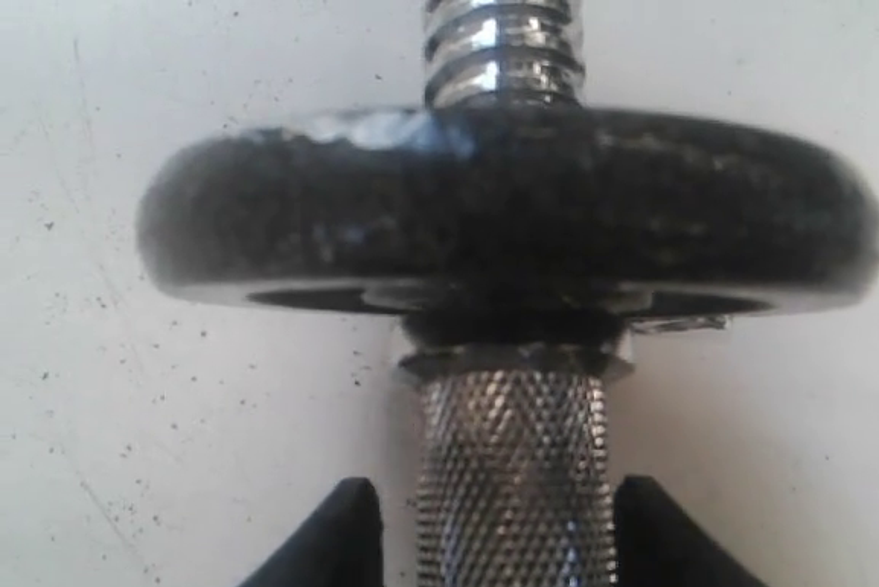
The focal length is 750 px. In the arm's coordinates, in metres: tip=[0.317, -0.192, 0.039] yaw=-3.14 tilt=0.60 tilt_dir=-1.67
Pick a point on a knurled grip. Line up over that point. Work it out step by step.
Knurled grip: at (517, 519)
Going straight down, the gripper lands at: (495, 532)
Error right in the image ≈ -0.001 m
Error up in the image ≈ 0.003 m
Image right, in the arm's axes = (cos(yaw), sin(yaw)) = (cos(-3.14), sin(-3.14)) = (-1.000, -0.002)
Image up, in the arm's axes = (-sin(yaw), cos(yaw)) = (0.002, -1.000)
Move = error right × image right + error up × image up = -0.001 × (-1.000, -0.002) + 0.003 × (0.002, -1.000) = (0.001, -0.003) m
Target = tip + move = (0.317, -0.192) + (0.001, -0.003) = (0.318, -0.195) m
Distance to move = √(0.001² + (-0.003)²) = 0.003 m
Lined up before moving (within 0.02 m)? 0.003 < 0.02, so yes
